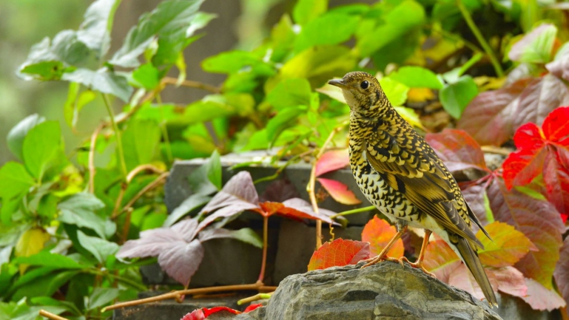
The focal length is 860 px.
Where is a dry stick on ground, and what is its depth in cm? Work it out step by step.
Position in the image: (190, 292)
Edge pixels: (101, 311), (275, 287)
Size in pixels = √((275 − 101)² + (311 − 287)²) = 176 px
Physical size ≈ 18.9 cm
Depth = focal length × physical size ÷ size in pixels = 860 × 18.9 ÷ 176 = 92.4 cm
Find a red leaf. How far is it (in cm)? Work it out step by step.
Position in the image: (532, 227)
Edge pixels: (497, 178), (550, 287)
Size in pixels = √((550 − 497)² + (287 − 178)²) = 121 px
Physical size ≈ 13.0 cm
Depth = focal length × physical size ÷ size in pixels = 860 × 13.0 ÷ 121 = 92.4 cm
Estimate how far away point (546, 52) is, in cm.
112.9
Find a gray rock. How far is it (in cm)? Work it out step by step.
Position in the image: (372, 296)
Edge pixels: (275, 294), (498, 316)
Size in pixels = √((498 − 275)² + (316 − 294)²) = 224 px
Physical size ≈ 18.9 cm
Depth = focal length × physical size ÷ size in pixels = 860 × 18.9 ÷ 224 = 72.6 cm
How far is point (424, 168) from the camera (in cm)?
81.2
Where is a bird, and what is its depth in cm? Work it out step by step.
Position in the image: (406, 177)
Edge pixels: (341, 80), (491, 305)
Size in pixels = √((491 − 341)² + (305 − 80)²) = 270 px
Physical size ≈ 25.6 cm
Depth = focal length × physical size ÷ size in pixels = 860 × 25.6 ÷ 270 = 81.5 cm
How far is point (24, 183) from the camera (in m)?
1.085
